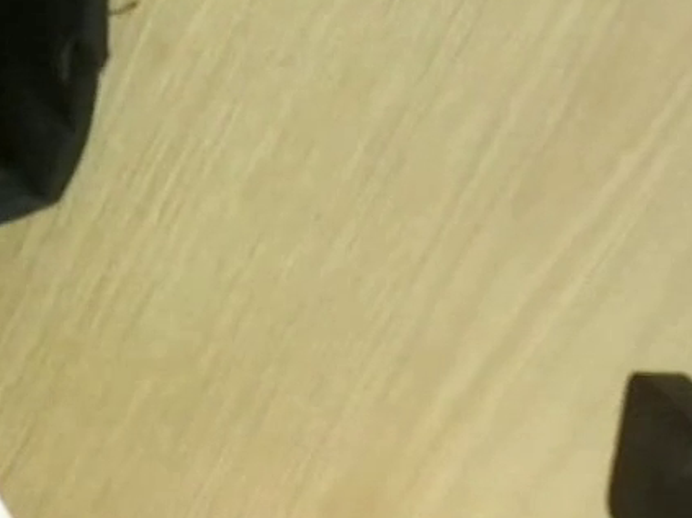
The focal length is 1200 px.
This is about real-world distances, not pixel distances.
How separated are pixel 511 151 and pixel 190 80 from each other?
0.13 m

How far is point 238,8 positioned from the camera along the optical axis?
11.16 inches

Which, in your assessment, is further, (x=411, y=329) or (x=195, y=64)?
(x=411, y=329)

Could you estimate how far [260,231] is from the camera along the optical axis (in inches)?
13.07

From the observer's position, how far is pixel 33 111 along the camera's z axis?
191 millimetres

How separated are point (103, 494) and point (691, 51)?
0.23 m

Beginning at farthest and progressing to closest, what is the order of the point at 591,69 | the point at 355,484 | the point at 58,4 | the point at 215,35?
the point at 355,484 > the point at 591,69 > the point at 215,35 > the point at 58,4

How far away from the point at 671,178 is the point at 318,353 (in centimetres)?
14.9

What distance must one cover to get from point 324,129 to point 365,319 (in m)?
0.08

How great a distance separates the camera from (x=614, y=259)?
1.509ft

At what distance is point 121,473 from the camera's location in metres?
0.35

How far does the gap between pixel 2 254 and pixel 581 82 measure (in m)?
0.19

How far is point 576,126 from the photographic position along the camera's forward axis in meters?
0.40

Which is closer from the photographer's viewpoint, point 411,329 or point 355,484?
point 411,329

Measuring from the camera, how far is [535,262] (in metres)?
0.43

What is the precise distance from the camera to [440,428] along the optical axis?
1.489 feet

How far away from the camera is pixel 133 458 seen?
1.153 feet

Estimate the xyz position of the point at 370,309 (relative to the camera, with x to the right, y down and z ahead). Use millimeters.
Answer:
(7, 16, 386)

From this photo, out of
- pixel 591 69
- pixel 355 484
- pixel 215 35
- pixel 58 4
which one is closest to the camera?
pixel 58 4

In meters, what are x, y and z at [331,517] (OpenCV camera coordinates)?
(-0.006, 0.093, 0.442)

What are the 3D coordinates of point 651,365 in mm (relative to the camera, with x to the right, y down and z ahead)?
(120, 43, 526)

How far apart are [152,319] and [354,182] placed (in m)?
0.07
